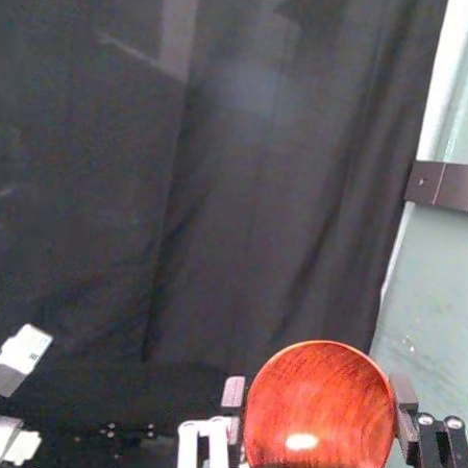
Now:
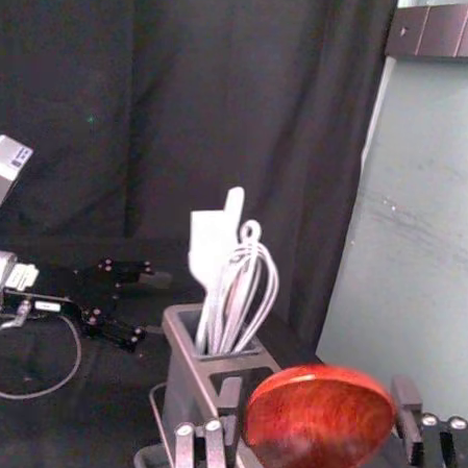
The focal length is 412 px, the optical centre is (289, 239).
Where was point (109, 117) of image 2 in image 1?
[140, 251]
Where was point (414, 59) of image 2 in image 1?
[432, 206]
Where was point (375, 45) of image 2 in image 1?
[395, 191]
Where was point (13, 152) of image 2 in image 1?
[33, 344]
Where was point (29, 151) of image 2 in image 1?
[48, 337]
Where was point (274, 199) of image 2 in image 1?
[292, 329]
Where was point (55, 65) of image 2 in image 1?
[98, 206]
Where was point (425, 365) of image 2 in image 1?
out of view
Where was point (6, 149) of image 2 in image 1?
[27, 341]
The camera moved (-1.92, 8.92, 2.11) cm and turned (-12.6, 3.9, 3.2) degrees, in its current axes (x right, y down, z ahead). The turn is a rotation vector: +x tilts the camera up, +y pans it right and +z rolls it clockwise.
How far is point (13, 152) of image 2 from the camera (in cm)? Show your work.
Match in image 1: (33, 344)
Lens distortion: small
Without the rotation = (33, 344) rotated by (12.6, -3.9, -3.2) degrees = (6, 269)
Disparity in y = 269 - 152 = 117 px
Pixels from centre = 269 - 239 = 30 px
Depth = (focal length * move down - pixels from centre * move ahead) / disparity = (412 * 8.92 - 30 * 2.11) / 117 = (3675.04 - 63.3) / 117 = 3611.74 / 117 = 30.9 cm
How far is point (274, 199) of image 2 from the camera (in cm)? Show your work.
Match in image 1: (292, 329)
Lens distortion: small
Without the rotation = (292, 329) rotated by (12.6, -3.9, -3.2) degrees = (266, 238)
Disparity in y = 238 - 199 = 39 px
Pixels from centre = 238 - 239 = -1 px
Depth = (focal length * move down - pixels from centre * move ahead) / disparity = (412 * 8.92 - (-1) * 2.11) / 39 = (3675.04 - (-2.11)) / 39 = 3677.15 / 39 = 94.3 cm
